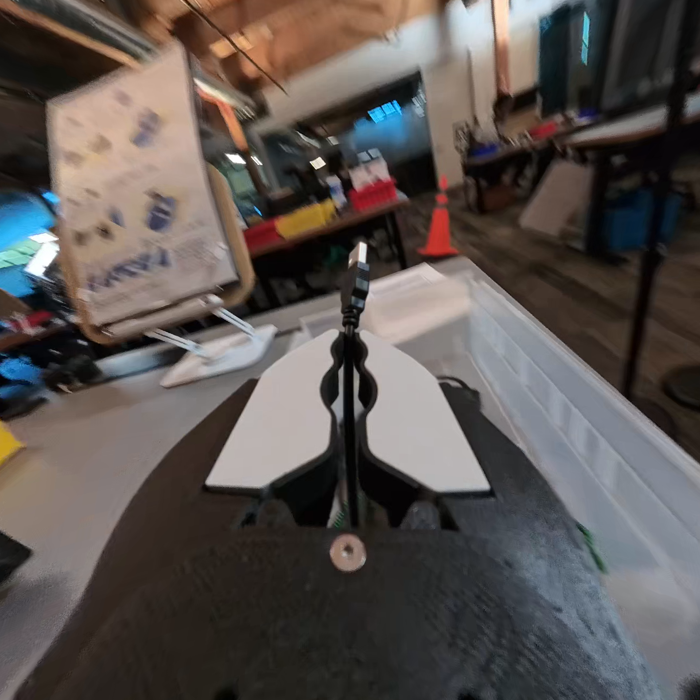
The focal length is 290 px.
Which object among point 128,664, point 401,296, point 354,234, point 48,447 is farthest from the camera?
point 354,234

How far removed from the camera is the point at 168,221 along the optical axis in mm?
477

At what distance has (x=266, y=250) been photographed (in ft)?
5.835

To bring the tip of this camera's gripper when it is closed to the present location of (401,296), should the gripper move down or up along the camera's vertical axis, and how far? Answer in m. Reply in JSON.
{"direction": "up", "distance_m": 0.059}

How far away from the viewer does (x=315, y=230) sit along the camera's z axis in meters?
1.693

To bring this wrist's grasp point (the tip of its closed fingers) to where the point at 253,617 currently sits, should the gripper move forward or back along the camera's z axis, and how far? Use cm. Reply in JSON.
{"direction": "back", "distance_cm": 10.2}

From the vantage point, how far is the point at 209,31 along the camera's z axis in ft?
13.565

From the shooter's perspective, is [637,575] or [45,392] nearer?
[637,575]

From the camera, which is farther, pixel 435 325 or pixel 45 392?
pixel 45 392

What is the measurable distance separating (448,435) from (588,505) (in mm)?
170

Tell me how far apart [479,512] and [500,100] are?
4997 mm

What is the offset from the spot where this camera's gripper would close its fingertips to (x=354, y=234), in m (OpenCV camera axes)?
(0.027, -0.733, 1.731)

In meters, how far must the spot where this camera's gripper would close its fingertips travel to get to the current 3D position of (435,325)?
0.249

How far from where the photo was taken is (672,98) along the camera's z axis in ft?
1.851

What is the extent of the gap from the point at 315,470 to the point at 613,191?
2963 mm

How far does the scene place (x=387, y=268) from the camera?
327.6cm

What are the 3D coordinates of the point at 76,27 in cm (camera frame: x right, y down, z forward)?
(-220.5, -260.2, 236.7)

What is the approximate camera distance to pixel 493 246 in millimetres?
2809

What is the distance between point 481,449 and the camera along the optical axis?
0.244 ft

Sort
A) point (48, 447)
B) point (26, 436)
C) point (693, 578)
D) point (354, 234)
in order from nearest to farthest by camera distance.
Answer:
point (693, 578) < point (48, 447) < point (26, 436) < point (354, 234)

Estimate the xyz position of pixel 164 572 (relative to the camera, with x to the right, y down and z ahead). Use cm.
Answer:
(-3.0, 3.6, 4.8)

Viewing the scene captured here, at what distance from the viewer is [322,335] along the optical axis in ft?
0.401

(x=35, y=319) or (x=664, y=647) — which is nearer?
(x=664, y=647)

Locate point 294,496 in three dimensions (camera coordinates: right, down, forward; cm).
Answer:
(-1.3, 3.4, 6.9)

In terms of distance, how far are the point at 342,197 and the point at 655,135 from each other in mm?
1731

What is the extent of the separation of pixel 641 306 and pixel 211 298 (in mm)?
1035

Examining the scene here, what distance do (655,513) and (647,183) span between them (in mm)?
3381
